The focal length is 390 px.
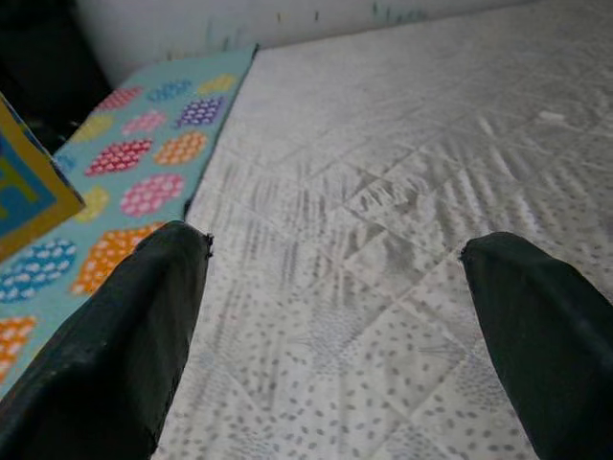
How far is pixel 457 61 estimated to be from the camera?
0.94 meters

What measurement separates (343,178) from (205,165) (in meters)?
0.30

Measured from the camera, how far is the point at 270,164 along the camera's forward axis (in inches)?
29.71

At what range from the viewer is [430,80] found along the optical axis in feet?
2.90

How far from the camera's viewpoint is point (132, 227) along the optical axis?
0.69 meters

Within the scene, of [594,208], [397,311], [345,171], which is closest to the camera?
[397,311]

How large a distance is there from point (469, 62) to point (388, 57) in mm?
209

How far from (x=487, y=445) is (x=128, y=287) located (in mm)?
383

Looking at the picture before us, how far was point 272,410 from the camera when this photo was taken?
0.41 metres

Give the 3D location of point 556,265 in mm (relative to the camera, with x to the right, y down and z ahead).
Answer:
(49, 7, 76)

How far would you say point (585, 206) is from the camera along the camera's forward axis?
52.8 centimetres

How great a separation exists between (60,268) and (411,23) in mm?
1154

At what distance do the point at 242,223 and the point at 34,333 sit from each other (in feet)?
1.08

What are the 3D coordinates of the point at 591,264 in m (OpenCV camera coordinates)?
(0.335, 0.043, 0.459)

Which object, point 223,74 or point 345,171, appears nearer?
point 345,171

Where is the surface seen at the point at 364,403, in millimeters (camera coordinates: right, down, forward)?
(58, 176, 393)

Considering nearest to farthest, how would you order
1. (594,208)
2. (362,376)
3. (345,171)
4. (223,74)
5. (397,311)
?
(362,376), (397,311), (594,208), (345,171), (223,74)

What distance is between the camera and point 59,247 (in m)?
0.69

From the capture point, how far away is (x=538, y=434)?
76 mm

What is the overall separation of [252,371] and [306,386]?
2.63 inches

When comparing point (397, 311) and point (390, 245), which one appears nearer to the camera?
point (397, 311)

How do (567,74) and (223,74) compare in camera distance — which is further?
(223,74)

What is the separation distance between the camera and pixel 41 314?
575 mm
